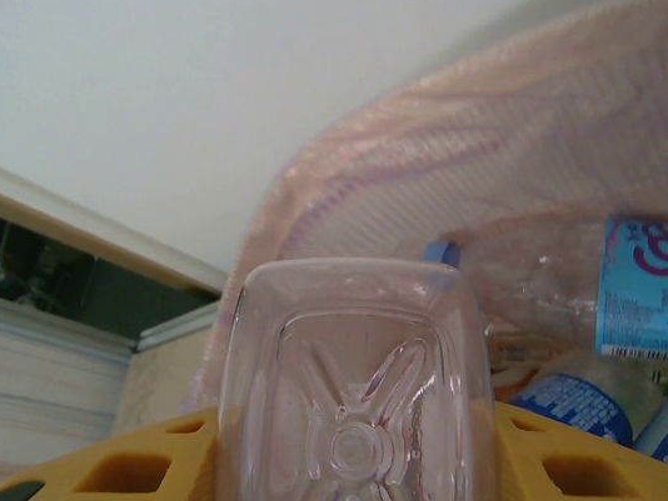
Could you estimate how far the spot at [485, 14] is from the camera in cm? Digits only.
42.7
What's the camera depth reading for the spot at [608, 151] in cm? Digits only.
20.4
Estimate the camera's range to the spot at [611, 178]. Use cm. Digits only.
21.8
